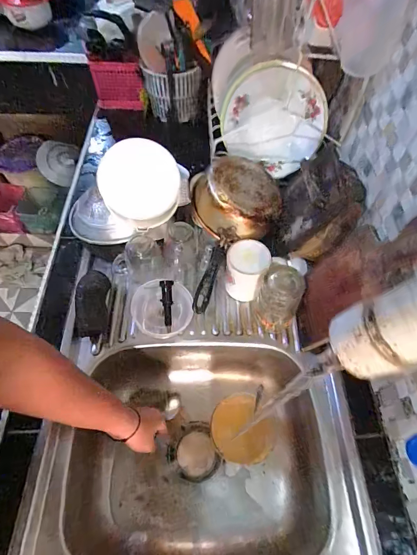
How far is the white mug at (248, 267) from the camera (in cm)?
62.4
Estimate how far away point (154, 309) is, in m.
0.591
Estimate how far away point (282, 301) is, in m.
0.551
